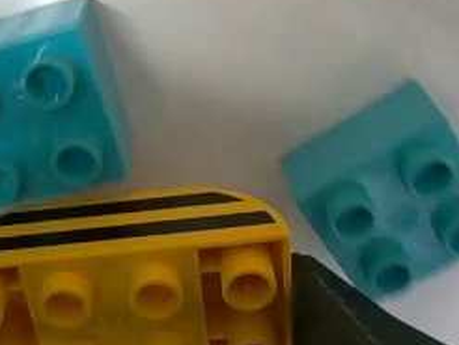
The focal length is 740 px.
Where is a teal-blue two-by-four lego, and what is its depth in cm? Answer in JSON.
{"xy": [387, 187], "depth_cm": 13.7}
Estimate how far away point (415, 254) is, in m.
0.143
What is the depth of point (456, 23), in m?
0.141
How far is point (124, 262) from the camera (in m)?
0.127
